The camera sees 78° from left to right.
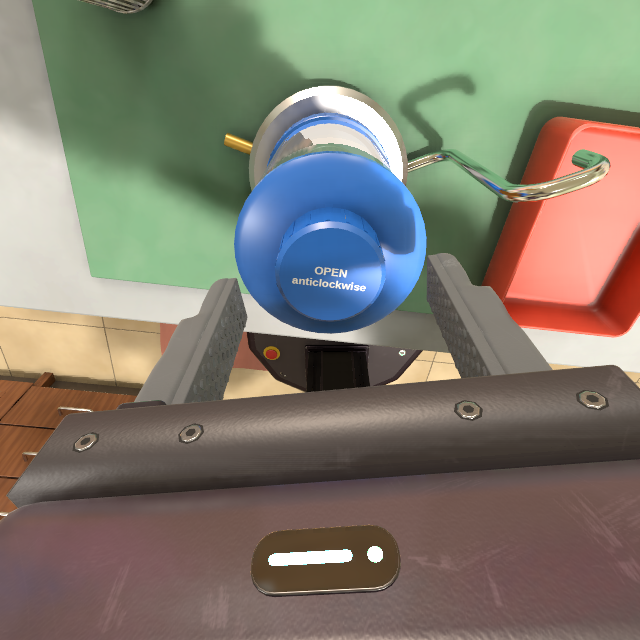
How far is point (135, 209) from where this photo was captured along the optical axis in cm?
36.1

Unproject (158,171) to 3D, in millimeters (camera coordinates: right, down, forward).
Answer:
(-140, -129, 343)

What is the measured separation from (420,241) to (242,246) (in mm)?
83

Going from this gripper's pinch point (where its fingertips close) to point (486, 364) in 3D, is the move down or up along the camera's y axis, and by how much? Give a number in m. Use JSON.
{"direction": "down", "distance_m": 0.024}

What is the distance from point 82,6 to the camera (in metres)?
0.283

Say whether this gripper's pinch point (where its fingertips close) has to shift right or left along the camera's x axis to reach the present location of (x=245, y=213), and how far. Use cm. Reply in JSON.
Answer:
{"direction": "left", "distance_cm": 3.9}

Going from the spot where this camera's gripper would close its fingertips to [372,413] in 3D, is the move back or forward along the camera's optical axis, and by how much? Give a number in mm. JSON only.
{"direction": "back", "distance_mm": 92}

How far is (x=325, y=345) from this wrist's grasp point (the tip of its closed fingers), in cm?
95.4

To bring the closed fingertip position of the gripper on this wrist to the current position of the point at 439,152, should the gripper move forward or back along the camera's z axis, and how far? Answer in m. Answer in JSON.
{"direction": "forward", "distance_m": 0.152}

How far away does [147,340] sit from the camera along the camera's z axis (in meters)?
1.438

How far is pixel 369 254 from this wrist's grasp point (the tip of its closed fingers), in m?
0.021

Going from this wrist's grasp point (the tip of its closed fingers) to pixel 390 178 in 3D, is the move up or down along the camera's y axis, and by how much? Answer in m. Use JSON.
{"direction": "up", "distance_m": 0.048}

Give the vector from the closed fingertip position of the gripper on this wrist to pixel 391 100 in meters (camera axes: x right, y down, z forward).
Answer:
(0.051, -0.160, 0.149)

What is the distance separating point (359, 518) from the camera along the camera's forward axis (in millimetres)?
55

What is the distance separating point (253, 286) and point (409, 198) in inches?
3.33

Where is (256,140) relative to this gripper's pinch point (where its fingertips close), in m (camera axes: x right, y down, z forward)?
(-0.055, -0.127, 0.145)

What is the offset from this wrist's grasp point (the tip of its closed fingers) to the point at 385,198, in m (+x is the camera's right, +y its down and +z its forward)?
(0.023, -0.040, 0.009)

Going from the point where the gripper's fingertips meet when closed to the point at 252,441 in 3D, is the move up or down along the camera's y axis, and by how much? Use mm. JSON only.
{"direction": "down", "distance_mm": 35}

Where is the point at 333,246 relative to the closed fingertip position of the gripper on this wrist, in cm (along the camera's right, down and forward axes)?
(0.0, -1.7, -0.1)

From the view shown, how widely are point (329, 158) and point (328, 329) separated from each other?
0.085 m
